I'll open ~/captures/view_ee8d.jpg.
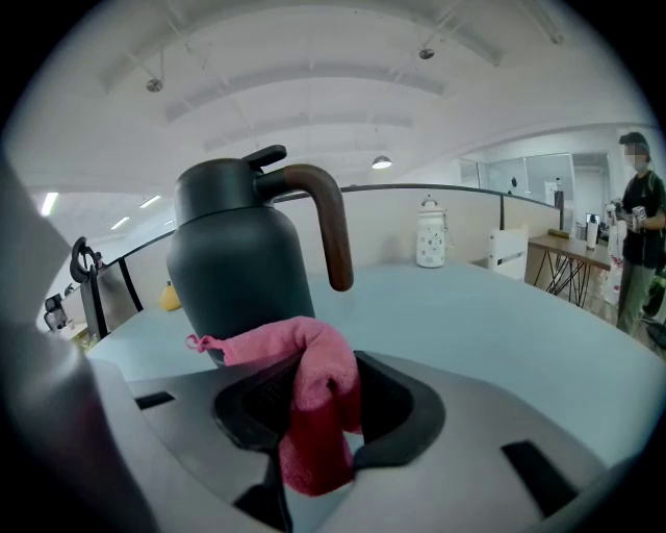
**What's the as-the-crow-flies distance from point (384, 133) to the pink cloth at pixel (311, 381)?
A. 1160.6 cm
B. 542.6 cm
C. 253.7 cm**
B

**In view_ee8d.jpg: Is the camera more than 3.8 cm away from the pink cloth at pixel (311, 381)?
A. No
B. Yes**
B

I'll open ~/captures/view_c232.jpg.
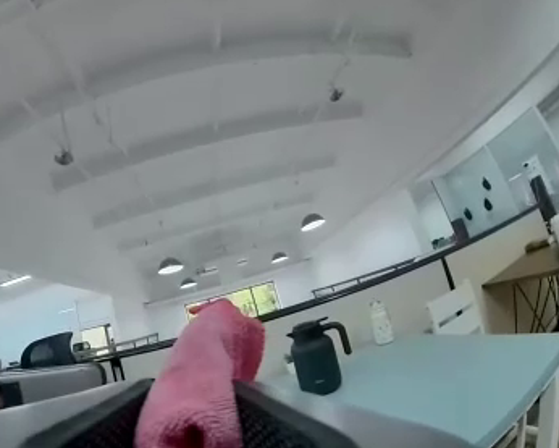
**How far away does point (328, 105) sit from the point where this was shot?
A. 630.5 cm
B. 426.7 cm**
B

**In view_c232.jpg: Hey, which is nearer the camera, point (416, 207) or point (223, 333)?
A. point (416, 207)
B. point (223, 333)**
B

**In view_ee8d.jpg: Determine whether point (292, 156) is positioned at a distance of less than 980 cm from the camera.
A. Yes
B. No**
A

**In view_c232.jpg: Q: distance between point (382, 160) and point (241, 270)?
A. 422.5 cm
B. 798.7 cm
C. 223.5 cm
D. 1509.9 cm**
A

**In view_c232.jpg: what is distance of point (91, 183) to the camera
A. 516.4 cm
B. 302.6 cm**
B

